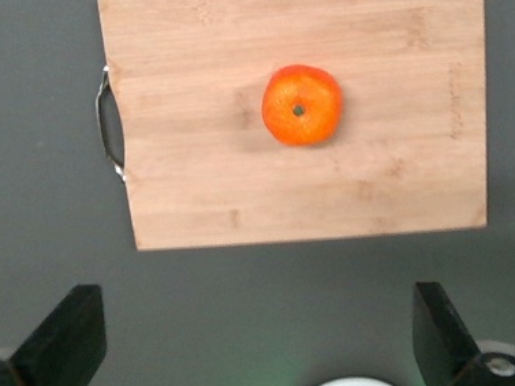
camera-to-orange at (x=302, y=105) distance - 415 mm
the orange at (x=302, y=105) vertical alignment error from the tool axis, hand camera - Up 49 mm
gripper lateral delta to the orange at (x=302, y=105) - Right 17 mm
